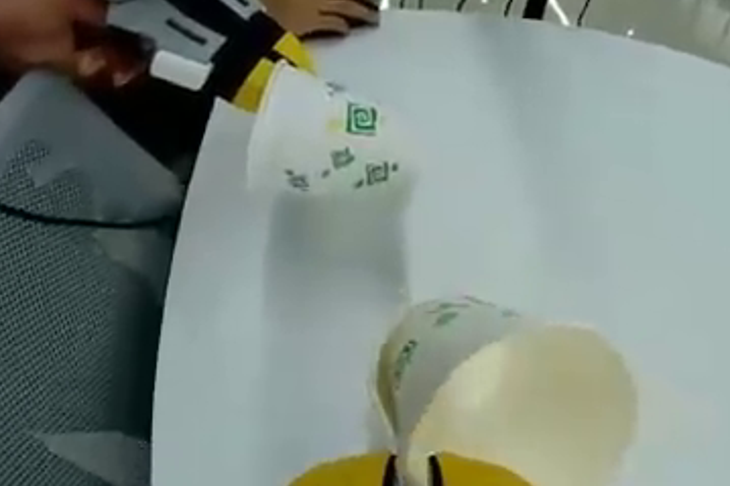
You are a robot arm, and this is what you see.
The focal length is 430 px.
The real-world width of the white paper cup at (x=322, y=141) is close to 1.9 inches.
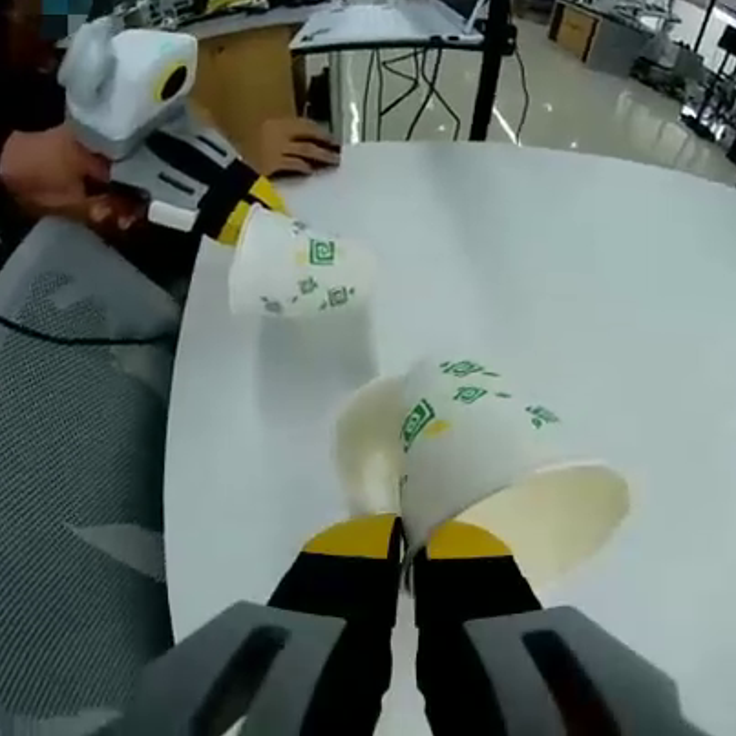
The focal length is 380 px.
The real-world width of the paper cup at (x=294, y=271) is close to 2.1 inches.
